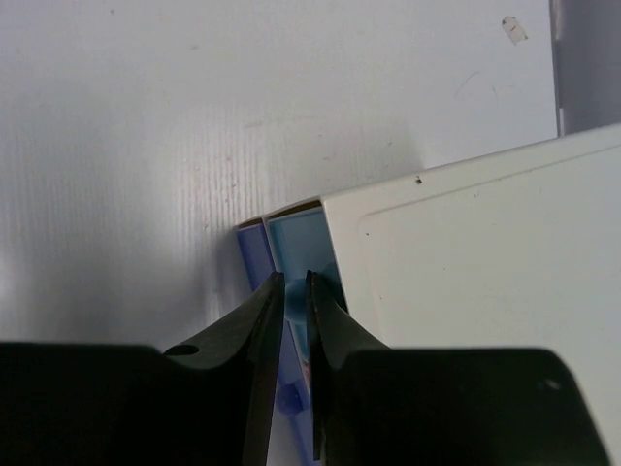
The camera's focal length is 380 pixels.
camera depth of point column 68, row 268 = 23.0 centimetres.
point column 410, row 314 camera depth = 14.0 centimetres.
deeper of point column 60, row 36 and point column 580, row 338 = Point column 60, row 36.
